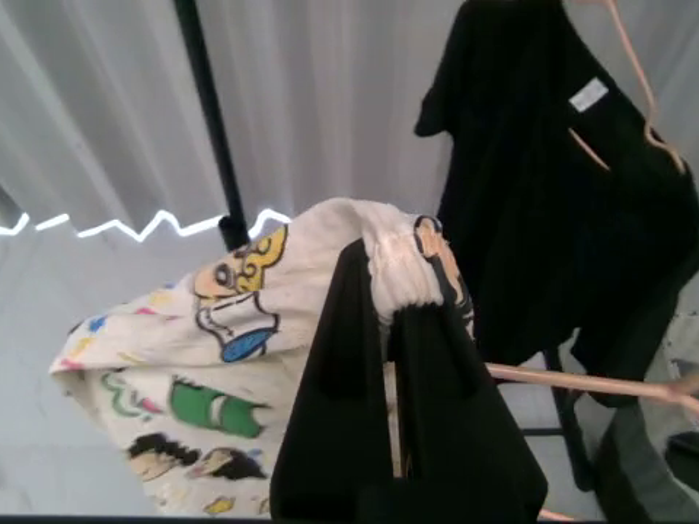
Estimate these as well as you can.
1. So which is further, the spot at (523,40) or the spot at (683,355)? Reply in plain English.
Farther: the spot at (683,355)
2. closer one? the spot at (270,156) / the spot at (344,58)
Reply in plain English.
The closer one is the spot at (344,58).
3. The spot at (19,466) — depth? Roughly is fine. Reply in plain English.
115 cm from the camera.
